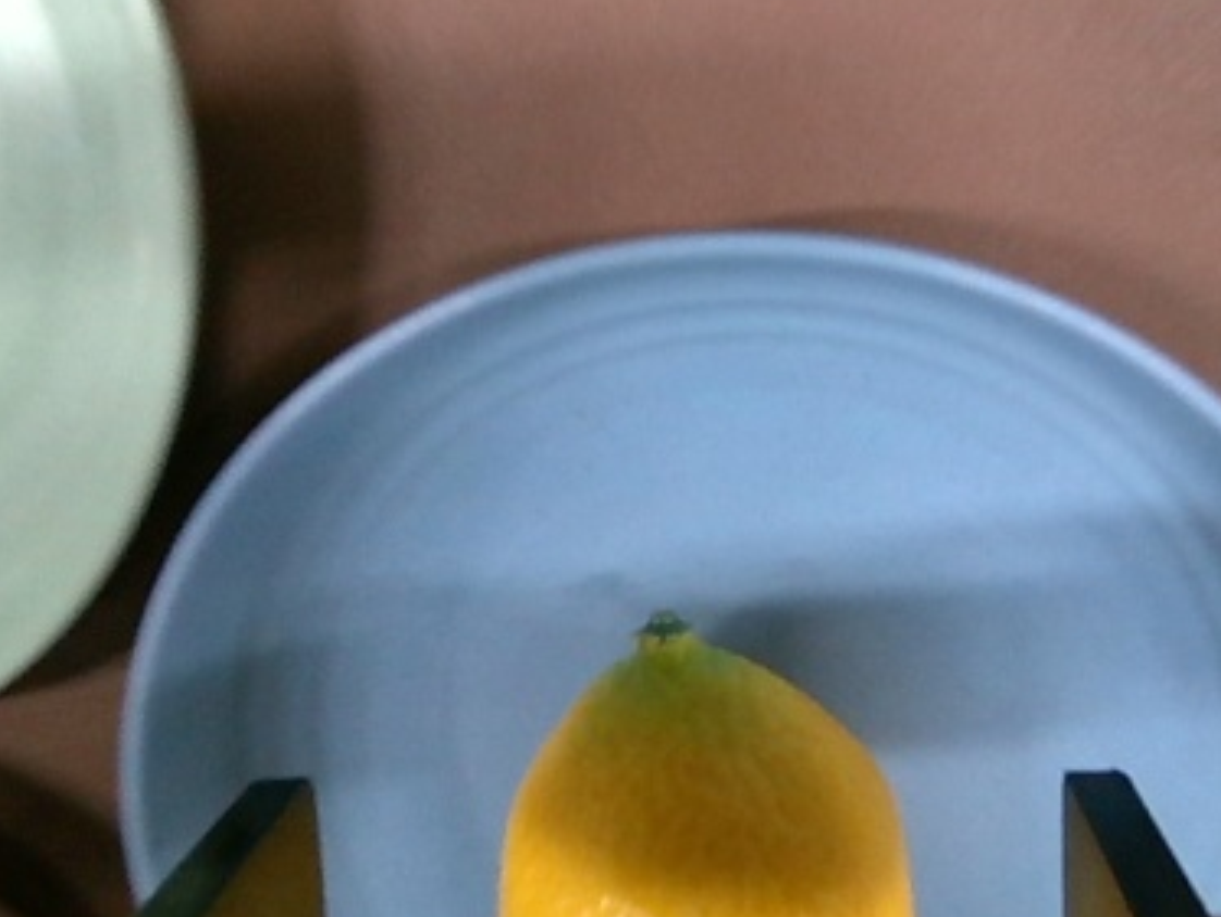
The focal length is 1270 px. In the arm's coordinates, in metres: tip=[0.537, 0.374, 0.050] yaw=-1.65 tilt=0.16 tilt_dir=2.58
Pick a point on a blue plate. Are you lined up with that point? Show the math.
Blue plate: pixel (912, 481)
Where the gripper would land: (700, 765)
Error right in the picture ≈ 0.029 m
Error up in the picture ≈ 0.027 m
Picture right, in the arm's axes = (cos(yaw), sin(yaw)) = (cos(-1.65), sin(-1.65)) = (-0.079, -0.997)
Picture up, in the arm's axes = (-sin(yaw), cos(yaw)) = (0.997, -0.079)
Move = error right · picture right + error up · picture up = 0.029 · (-0.079, -0.997) + 0.027 · (0.997, -0.079) = (0.025, -0.031) m
Goal = tip + move = (0.537, 0.374) + (0.025, -0.031) = (0.562, 0.343) m
Distance to move = √(0.025² + (-0.031)²) = 0.040 m
Lined up (within 0.02 m)? 0.040 ≥ 0.02, so no
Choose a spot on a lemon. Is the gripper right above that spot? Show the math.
Lemon: pixel (710, 899)
Where the gripper would land: (700, 765)
Error right in the picture ≈ 0.003 m
Error up in the picture ≈ -0.010 m
Picture right, in the arm's axes = (cos(yaw), sin(yaw)) = (cos(-1.65), sin(-1.65)) = (-0.079, -0.997)
Picture up, in the arm's axes = (-sin(yaw), cos(yaw)) = (0.997, -0.079)
Move = error right · picture right + error up · picture up = 0.003 · (-0.079, -0.997) + (-0.010) · (0.997, -0.079) = (-0.010, -0.002) m
Goal = tip + move = (0.537, 0.374) + (-0.010, -0.002) = (0.527, 0.372) m
Distance to move = √((-0.010)² + (-0.002)²) = 0.010 m
Lined up (within 0.02 m)? 0.010 < 0.02, so yes
